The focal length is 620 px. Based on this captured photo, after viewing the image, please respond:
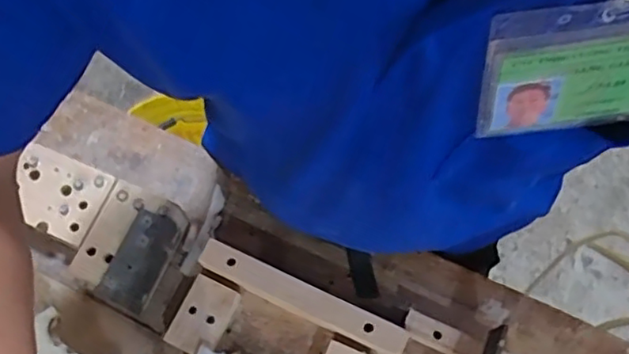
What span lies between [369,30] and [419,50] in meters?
0.026

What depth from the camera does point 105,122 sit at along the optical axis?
0.716 m

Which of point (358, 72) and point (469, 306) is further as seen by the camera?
point (469, 306)

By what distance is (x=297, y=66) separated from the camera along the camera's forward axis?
1.046ft

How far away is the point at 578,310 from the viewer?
152.4 centimetres

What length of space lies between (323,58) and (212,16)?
5.7 centimetres

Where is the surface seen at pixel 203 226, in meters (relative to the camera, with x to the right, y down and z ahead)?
(-0.122, 0.055, 0.675)

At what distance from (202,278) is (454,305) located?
269mm

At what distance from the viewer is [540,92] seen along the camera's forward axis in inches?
12.30

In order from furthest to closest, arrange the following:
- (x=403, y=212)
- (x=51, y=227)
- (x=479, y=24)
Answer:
(x=51, y=227) → (x=403, y=212) → (x=479, y=24)

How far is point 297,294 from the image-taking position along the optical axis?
62.5 centimetres

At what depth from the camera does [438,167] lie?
1.316 feet

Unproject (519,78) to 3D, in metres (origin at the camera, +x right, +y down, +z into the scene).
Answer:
(0.098, -0.047, 0.304)

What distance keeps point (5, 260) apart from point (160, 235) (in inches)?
8.57

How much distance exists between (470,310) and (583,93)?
15.41 inches

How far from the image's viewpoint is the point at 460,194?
453 mm

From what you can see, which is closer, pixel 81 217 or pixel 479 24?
pixel 479 24

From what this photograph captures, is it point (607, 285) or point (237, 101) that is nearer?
point (237, 101)

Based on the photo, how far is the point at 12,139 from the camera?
0.374 metres

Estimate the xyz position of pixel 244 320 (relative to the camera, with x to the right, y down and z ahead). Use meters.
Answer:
(-0.075, 0.153, 0.652)

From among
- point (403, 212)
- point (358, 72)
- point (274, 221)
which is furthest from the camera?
point (274, 221)

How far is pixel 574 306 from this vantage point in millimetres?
1532

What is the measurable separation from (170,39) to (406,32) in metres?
0.121
